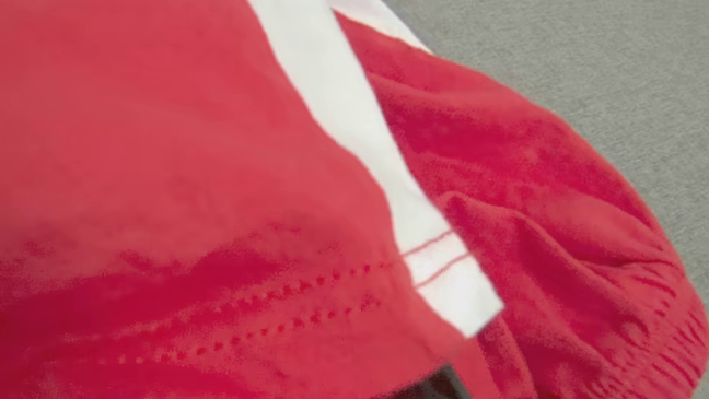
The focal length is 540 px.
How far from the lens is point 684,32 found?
0.794 ft

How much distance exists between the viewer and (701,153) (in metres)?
0.20

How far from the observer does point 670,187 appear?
181 millimetres

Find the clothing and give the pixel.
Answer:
[38,186]

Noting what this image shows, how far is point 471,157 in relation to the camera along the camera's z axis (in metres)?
0.14

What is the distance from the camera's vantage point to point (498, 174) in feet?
0.46

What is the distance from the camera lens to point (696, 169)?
19.0cm

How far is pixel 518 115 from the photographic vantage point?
0.14 meters

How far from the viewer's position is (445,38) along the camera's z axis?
19.8 cm
